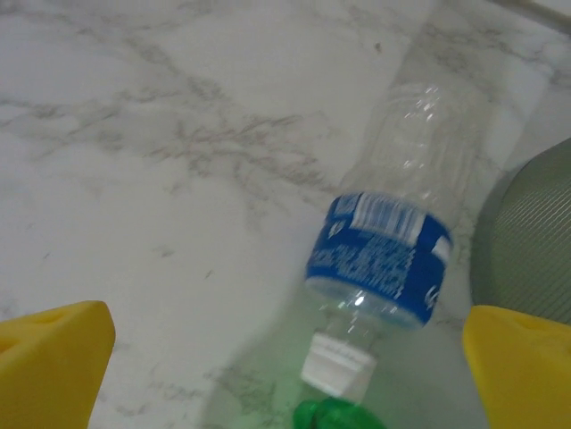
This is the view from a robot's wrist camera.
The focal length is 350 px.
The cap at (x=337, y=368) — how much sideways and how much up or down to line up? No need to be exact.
Right by 2 cm, down by 6 cm.
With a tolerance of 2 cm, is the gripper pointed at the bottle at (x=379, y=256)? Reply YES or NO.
NO.
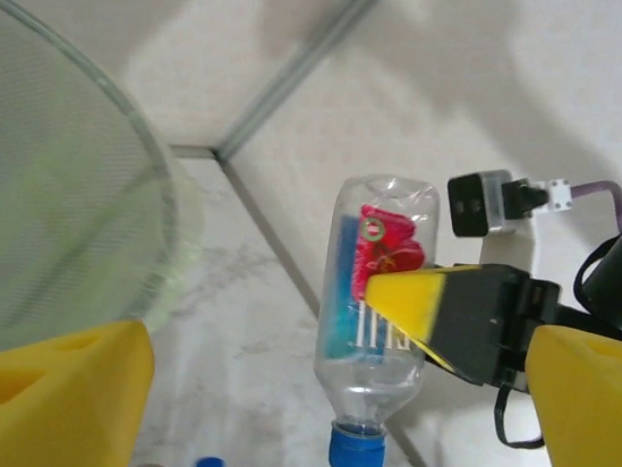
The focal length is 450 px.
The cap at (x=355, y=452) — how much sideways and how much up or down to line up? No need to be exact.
Right by 1 cm, down by 15 cm.
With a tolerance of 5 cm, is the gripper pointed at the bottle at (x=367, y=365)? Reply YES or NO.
NO.
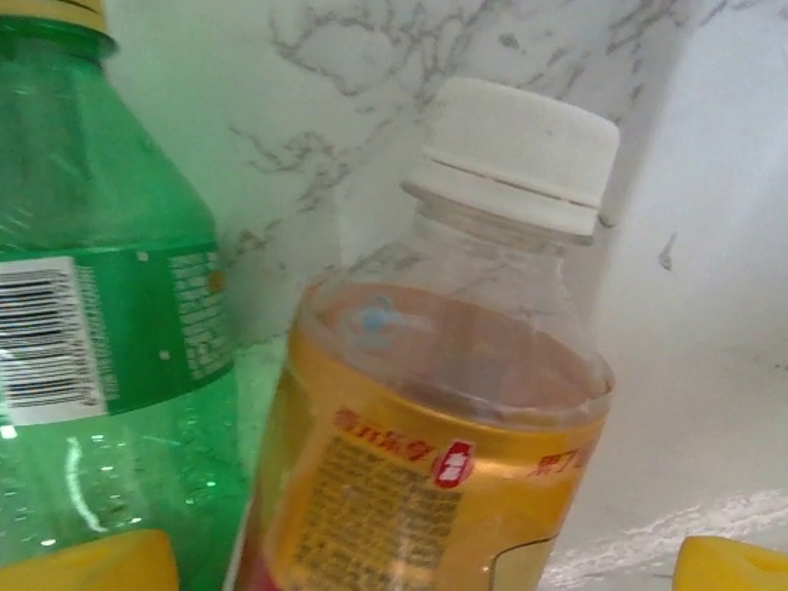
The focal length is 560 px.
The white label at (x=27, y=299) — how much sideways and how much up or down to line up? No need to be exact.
Left by 7 cm, up by 4 cm.
